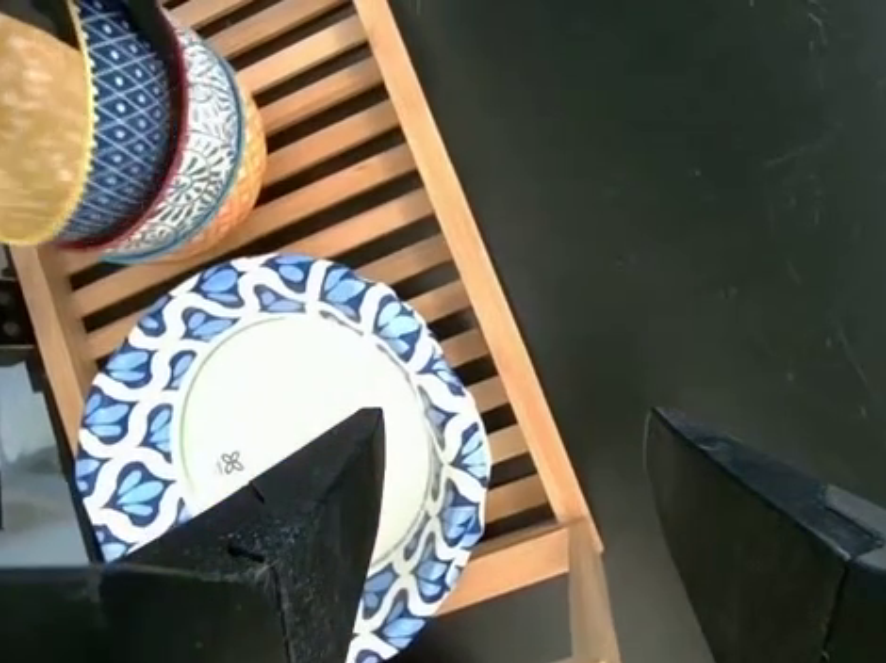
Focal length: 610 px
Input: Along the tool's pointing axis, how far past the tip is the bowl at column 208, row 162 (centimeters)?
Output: about 18.0 centimeters
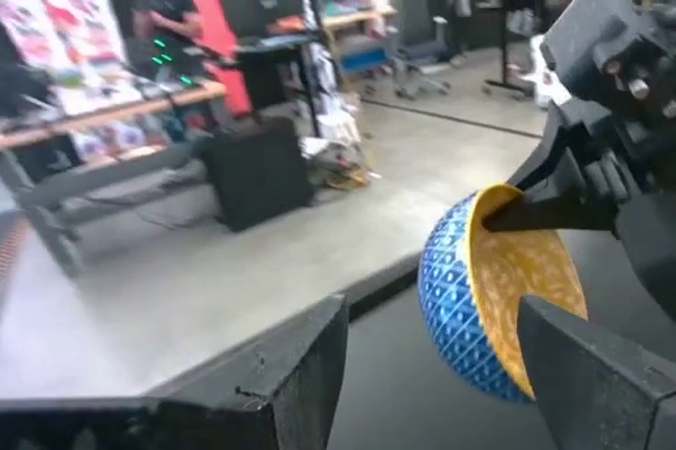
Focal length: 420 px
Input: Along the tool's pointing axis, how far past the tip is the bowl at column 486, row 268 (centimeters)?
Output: about 16.1 centimeters
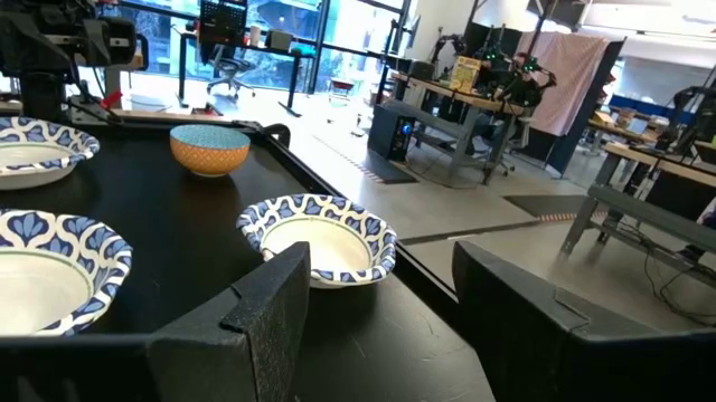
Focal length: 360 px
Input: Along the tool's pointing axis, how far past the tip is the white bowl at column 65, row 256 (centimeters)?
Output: about 18.3 centimeters
